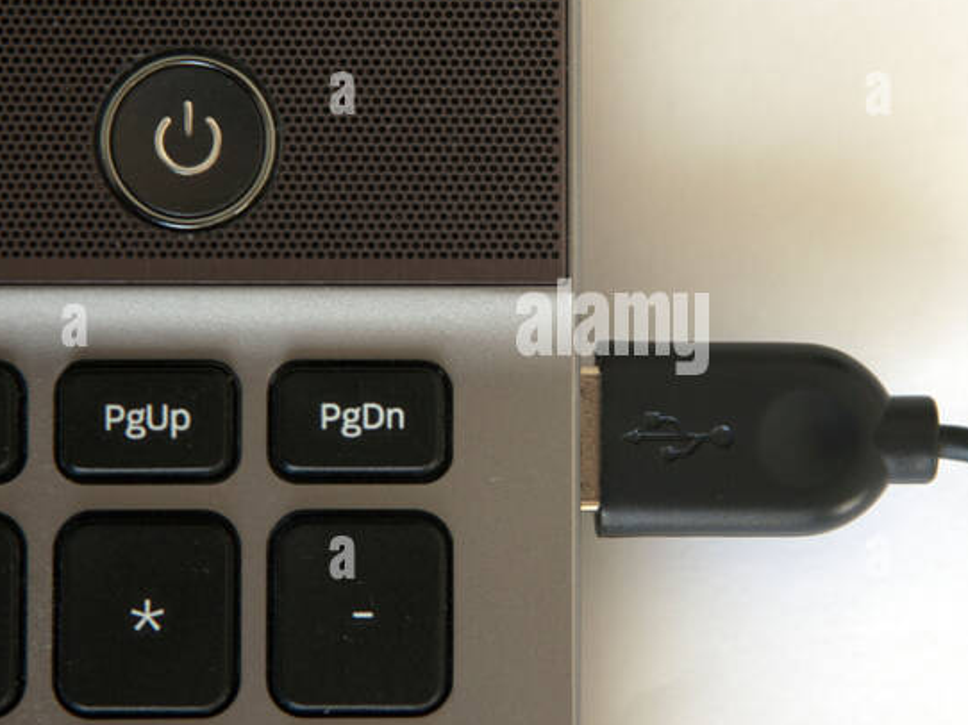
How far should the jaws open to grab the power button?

1.4 centimeters.

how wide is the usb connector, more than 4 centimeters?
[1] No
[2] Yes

[1]

